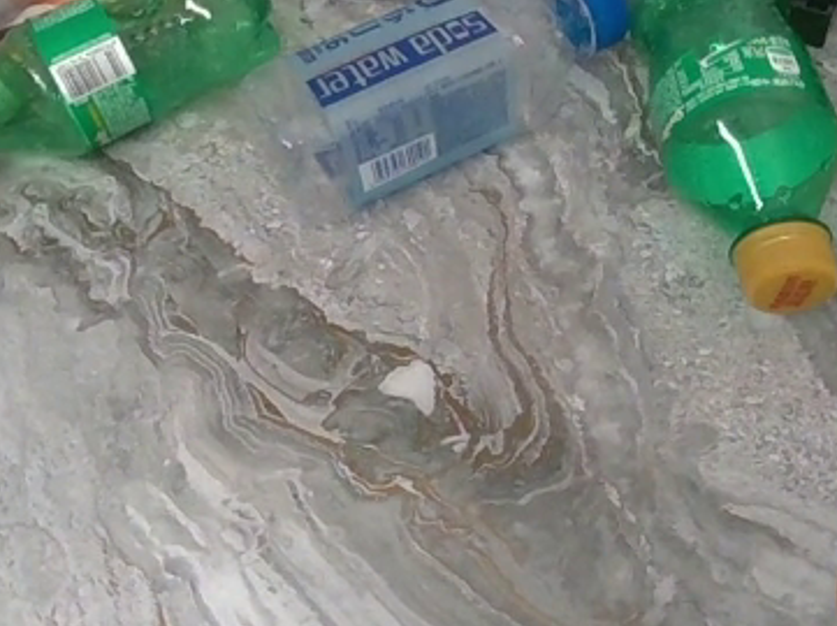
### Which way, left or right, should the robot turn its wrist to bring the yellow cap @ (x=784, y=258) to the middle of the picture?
right

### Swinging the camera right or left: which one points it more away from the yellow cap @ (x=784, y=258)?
left

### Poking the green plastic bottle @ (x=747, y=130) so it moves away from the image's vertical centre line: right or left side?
left

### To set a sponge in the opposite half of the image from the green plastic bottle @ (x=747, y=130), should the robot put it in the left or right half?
left

